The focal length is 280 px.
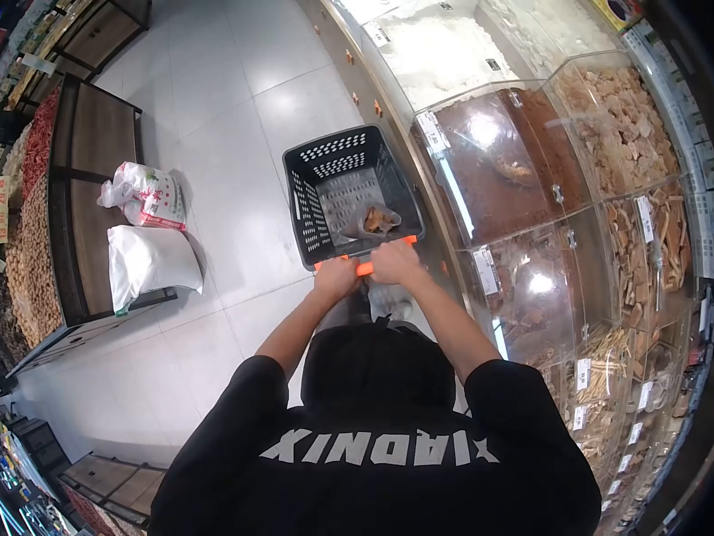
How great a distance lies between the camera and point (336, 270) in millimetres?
573

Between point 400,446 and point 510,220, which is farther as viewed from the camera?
point 510,220

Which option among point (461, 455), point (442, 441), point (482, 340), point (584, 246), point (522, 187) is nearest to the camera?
point (461, 455)

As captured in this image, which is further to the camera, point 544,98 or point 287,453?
point 544,98

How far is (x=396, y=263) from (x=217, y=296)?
1291mm

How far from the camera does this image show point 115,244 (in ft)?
3.260

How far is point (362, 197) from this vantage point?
1.317 meters

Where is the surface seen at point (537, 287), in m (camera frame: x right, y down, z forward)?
(0.532, 0.053, 0.685)

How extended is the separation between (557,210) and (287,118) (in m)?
1.484

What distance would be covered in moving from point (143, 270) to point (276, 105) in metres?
1.216

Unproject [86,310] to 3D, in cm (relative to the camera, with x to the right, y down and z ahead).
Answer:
(-121.6, 19.0, 77.9)

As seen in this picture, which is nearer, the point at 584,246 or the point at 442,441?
the point at 442,441

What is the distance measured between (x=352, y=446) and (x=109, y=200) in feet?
5.234

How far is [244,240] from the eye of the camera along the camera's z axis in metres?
1.463

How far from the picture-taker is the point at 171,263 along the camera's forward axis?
120.0 cm

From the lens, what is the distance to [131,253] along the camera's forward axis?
40.29 inches

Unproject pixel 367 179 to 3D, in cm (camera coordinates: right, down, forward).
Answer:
(5.6, -43.8, 131.7)

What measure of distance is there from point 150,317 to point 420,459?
190.8 centimetres

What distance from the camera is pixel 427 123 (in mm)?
556

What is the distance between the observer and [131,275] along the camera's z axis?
40.18 inches

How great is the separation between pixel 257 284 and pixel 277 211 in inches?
16.39

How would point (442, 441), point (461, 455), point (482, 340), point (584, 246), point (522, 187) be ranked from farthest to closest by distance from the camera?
1. point (584, 246)
2. point (522, 187)
3. point (482, 340)
4. point (442, 441)
5. point (461, 455)

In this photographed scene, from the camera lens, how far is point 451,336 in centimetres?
41.2
